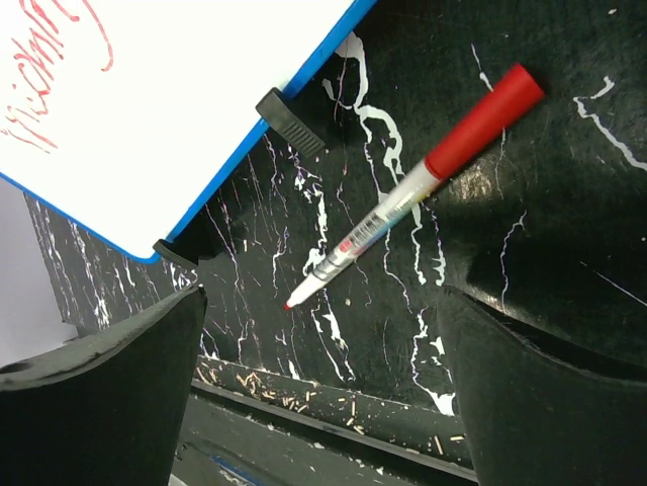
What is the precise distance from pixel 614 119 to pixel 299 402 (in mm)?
229

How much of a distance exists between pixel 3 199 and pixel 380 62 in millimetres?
757

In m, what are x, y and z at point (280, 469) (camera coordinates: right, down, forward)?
(-0.035, 0.165, 0.293)

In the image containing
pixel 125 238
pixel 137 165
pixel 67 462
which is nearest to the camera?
pixel 67 462

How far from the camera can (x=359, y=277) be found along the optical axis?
19.8 cm

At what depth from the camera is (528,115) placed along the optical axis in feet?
0.428

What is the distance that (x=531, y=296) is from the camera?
0.472 ft

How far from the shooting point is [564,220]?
13.1 centimetres

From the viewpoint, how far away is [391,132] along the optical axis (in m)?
0.166

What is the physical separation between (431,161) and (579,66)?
5.3 centimetres

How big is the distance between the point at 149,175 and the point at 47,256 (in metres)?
0.557

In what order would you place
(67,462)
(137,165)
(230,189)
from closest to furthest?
1. (67,462)
2. (137,165)
3. (230,189)

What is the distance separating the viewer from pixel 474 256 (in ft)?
0.509

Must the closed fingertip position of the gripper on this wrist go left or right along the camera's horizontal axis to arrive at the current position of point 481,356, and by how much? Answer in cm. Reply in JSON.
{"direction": "right", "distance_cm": 4.3}

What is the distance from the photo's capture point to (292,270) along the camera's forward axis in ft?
0.760

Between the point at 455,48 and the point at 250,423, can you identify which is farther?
the point at 250,423

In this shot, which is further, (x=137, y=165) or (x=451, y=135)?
(x=137, y=165)

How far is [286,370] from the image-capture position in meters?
0.259

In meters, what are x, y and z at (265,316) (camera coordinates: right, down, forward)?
(-0.041, 0.046, 0.262)

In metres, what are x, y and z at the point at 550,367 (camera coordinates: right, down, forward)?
(0.043, 0.023, 0.075)

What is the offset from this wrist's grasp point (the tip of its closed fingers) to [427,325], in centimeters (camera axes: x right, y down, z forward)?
(4.7, 1.6, 2.9)

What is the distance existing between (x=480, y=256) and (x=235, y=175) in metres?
0.158

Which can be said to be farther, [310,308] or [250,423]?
[250,423]

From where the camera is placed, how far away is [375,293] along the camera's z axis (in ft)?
0.635

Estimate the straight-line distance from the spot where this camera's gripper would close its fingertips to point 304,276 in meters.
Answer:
0.077

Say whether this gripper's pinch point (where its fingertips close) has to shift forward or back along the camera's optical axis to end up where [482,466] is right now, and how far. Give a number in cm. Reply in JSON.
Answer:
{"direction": "back", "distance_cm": 4.2}

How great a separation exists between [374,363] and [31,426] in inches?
6.47
